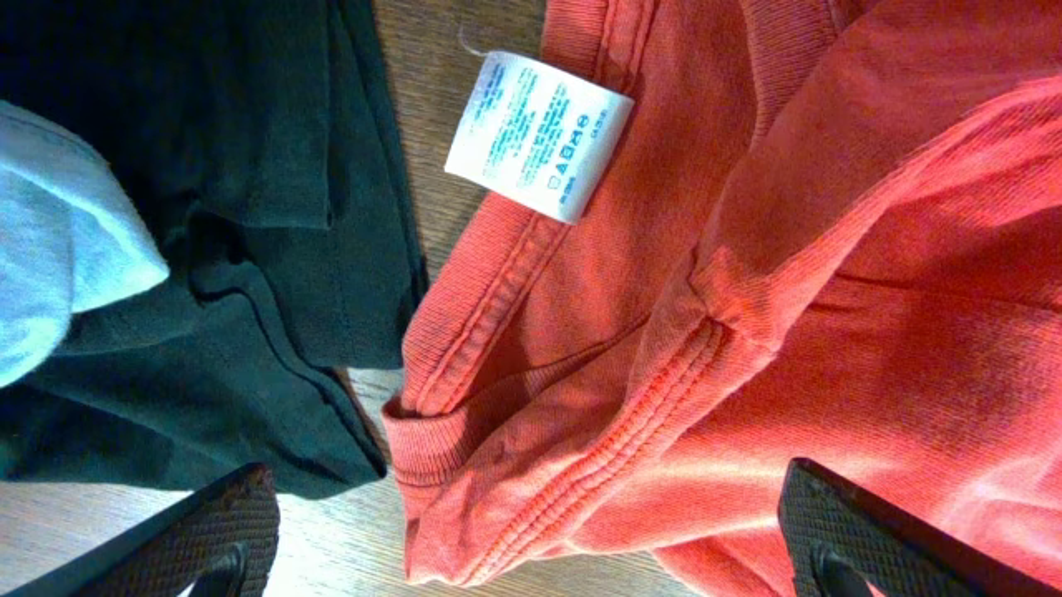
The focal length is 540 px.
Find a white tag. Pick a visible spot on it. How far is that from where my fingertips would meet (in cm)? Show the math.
Where the fingertips would meet: pixel (526, 490), depth: about 9.5 cm
White tag: pixel (538, 135), depth: about 13.0 cm
Forward = object depth - fingertip depth = 13.0 - 9.5 = 3.5 cm
Right of the fingertips: about 0.3 cm
Down from the fingertips: about -7.3 cm
Total distance = sqrt(forward^2 + right^2 + down^2) = sqrt(3.5^2 + 0.3^2 + (-7.3)^2) = 8.1 cm
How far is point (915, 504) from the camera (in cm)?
12.0
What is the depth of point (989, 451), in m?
0.109
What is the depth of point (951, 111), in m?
0.089
